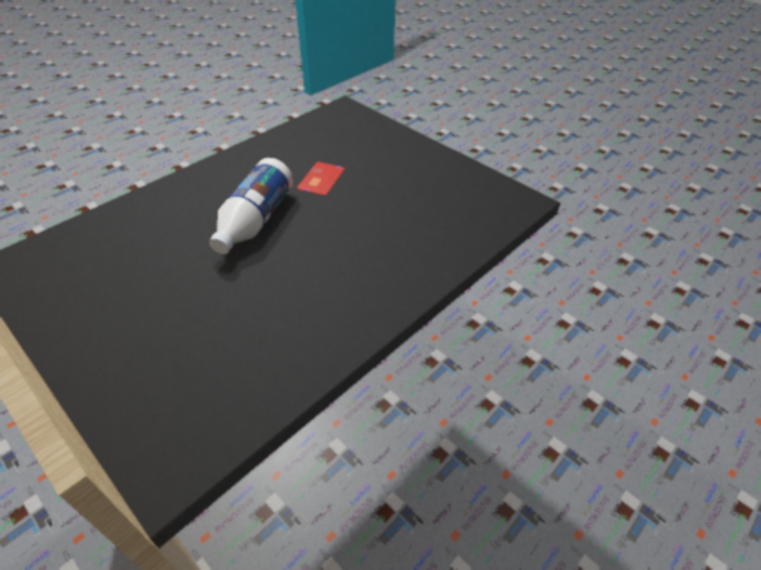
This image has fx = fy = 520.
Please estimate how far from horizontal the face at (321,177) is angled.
0°
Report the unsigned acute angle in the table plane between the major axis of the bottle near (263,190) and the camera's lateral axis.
72°
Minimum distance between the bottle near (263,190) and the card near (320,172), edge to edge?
21 mm
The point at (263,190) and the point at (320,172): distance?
161 mm
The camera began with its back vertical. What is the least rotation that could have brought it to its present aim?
47°
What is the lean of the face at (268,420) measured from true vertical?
90°
